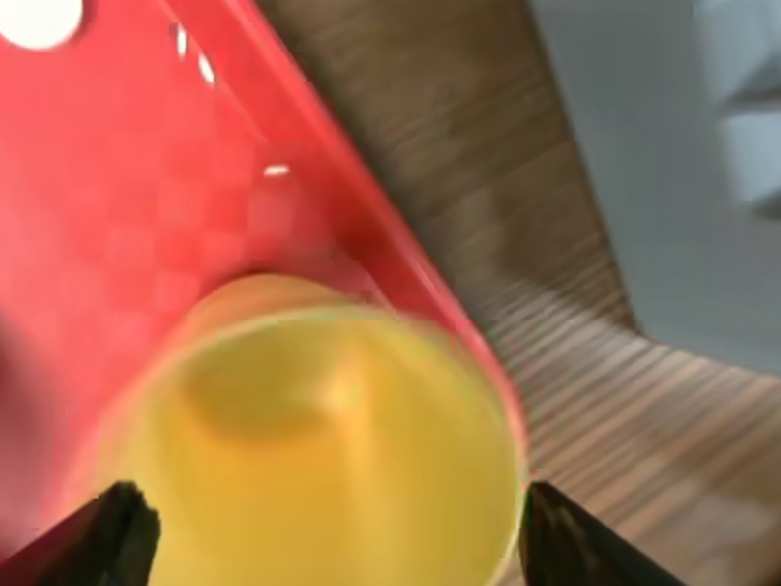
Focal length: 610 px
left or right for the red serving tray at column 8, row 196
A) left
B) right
A)
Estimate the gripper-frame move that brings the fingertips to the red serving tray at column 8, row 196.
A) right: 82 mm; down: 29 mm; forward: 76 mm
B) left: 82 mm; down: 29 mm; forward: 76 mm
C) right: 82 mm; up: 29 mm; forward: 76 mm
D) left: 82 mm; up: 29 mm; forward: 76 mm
D)
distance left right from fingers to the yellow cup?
Left: 5 mm.
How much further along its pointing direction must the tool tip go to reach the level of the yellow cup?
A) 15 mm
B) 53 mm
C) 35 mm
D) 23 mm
B)
